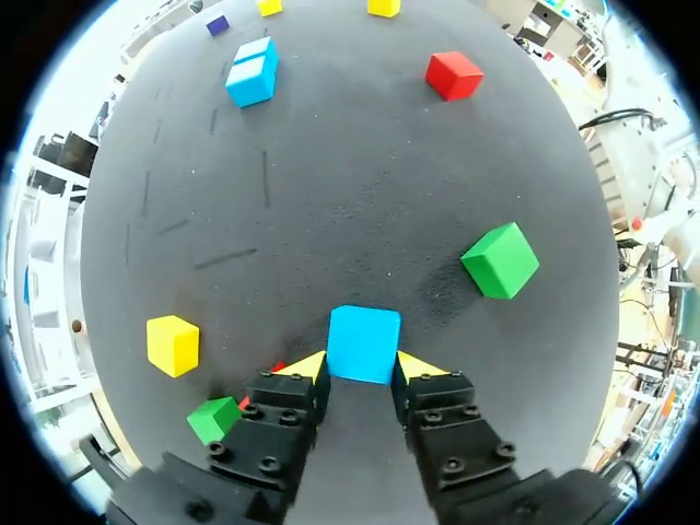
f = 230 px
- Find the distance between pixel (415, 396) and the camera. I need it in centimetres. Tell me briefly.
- Roughly 6.3cm from the viewpoint.
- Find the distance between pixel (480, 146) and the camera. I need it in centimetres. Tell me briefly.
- Roughly 13.2cm from the viewpoint.
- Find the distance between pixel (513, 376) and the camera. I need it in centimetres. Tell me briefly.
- Roughly 12.4cm from the viewpoint.
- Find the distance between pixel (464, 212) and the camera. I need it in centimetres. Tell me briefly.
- Roughly 13.0cm from the viewpoint.
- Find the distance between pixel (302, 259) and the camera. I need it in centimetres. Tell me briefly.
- Roughly 12.9cm from the viewpoint.
